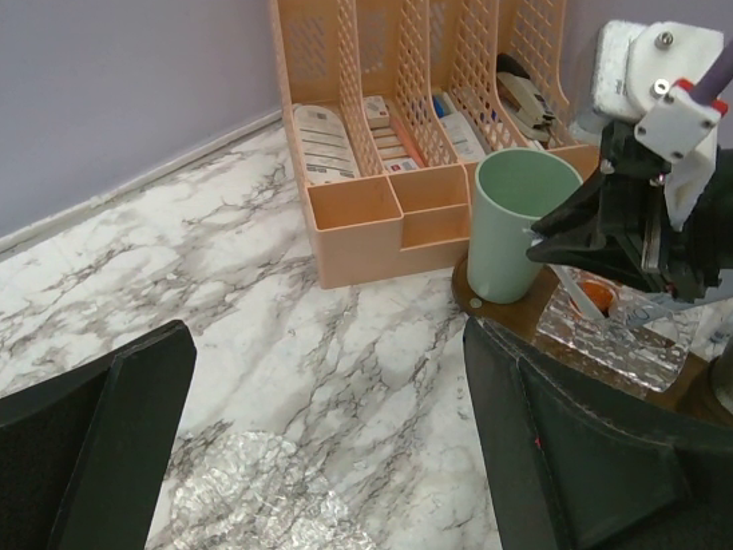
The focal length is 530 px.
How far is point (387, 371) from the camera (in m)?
0.483
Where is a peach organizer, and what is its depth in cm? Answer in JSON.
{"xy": [396, 18], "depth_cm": 66.3}
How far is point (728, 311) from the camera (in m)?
0.521
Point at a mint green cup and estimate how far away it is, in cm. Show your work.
Position in the image: (522, 184)
Opposite edges: (474, 291), (540, 152)
Apparent span = sqrt((540 - 474)^2 + (291 - 152)^2) = 154 px
Actual span ≈ 13.8 cm
Distance = focal length * actual span / apparent span = 530 * 13.8 / 154 = 47.5 cm
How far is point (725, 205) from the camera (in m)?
0.225
